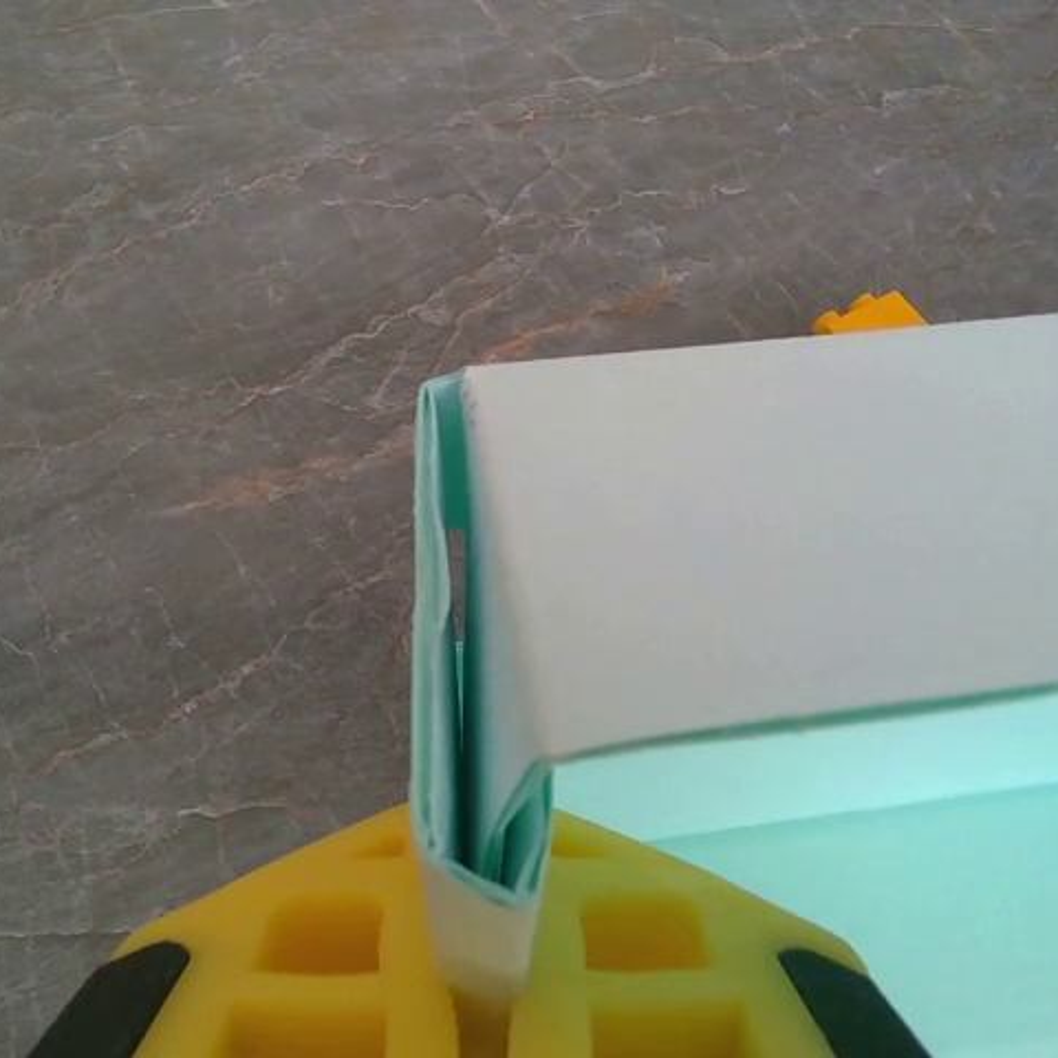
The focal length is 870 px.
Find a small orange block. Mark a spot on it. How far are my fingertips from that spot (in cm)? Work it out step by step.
Where the fingertips would meet: pixel (480, 852), depth: about 9.4 cm
Small orange block: pixel (869, 314), depth: about 27.0 cm
Forward = object depth - fingertip depth = 27.0 - 9.4 = 17.6 cm
Right of the fingertips: about 12.4 cm
Down from the fingertips: about -10.3 cm
Distance = sqrt(forward^2 + right^2 + down^2) = sqrt(17.6^2 + 12.4^2 + (-10.3)^2) = 23.9 cm
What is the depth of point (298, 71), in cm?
31.0
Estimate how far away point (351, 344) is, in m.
0.262
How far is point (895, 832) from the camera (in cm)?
14.6
